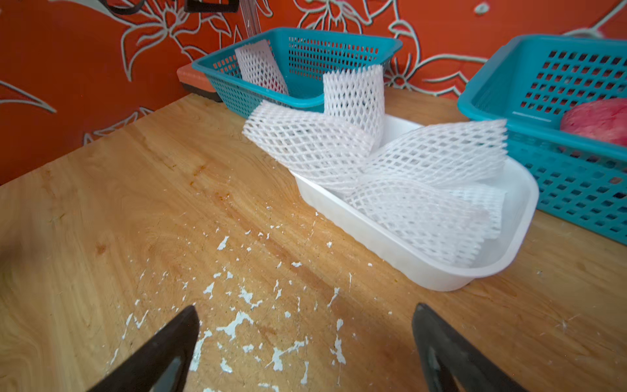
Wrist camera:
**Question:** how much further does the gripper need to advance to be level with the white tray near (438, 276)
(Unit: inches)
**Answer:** 2.8 in

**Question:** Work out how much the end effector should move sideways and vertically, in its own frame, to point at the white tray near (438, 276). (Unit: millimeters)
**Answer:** right 108 mm / down 52 mm

